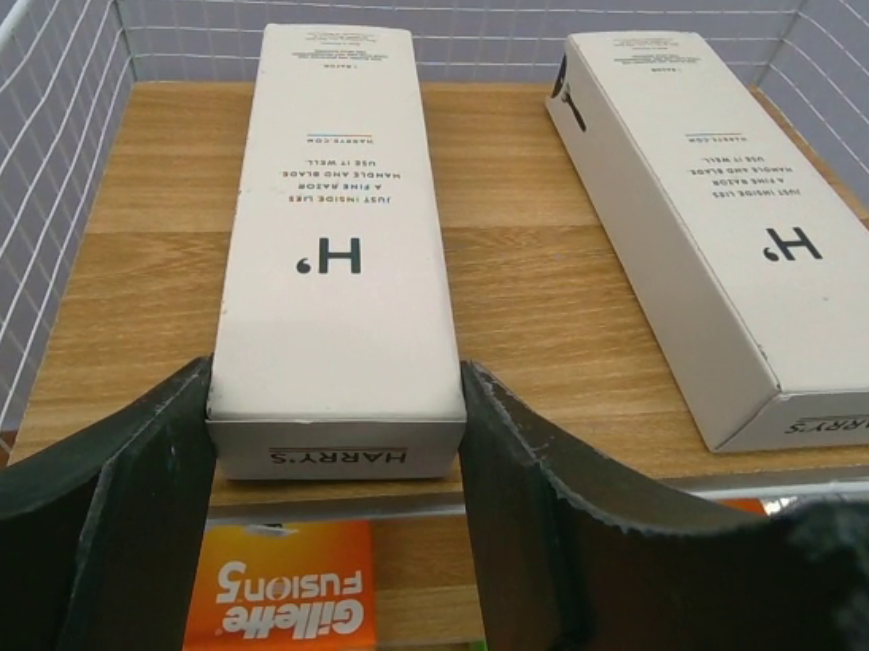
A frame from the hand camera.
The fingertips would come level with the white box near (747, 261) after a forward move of 1.2 in.
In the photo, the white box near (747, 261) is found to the right of the gripper.
